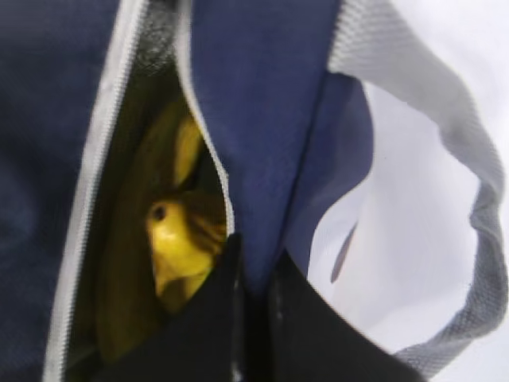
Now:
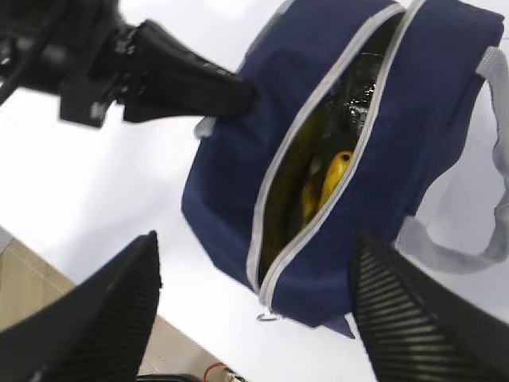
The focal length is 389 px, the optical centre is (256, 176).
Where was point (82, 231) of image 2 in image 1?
out of view
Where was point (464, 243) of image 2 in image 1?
[402, 225]
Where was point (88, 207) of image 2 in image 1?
out of view
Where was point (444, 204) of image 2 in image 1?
[373, 177]
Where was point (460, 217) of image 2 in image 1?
[393, 192]
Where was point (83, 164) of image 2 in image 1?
out of view
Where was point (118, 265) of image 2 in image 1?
on the gripper
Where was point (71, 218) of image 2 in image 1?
out of view
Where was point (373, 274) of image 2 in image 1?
on the gripper
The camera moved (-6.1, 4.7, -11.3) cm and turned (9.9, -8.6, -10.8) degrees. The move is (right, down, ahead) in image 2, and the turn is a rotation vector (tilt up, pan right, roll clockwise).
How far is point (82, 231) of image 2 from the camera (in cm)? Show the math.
Match in image 1: out of view, so can't triangulate
Estimated depth ≈ 47.2 cm
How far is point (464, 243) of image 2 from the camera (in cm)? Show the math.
Match in image 1: (402, 225)
Lens distortion: small
With the camera's turn undone = (402, 225) rotated by (-9.9, 8.6, 10.8) degrees = (461, 338)
Shift in y = 338 − 243 = 95 px
Pixels from centre = 338 − 176 = 162 px
Depth = (focal length × move down − pixels from centre × move ahead) / shift = (389 × 4.7 − 162 × (-11.3)) / 95 = (1828.3 − (-1830.6)) / 95 = 3658.9 / 95 = 38.5 cm
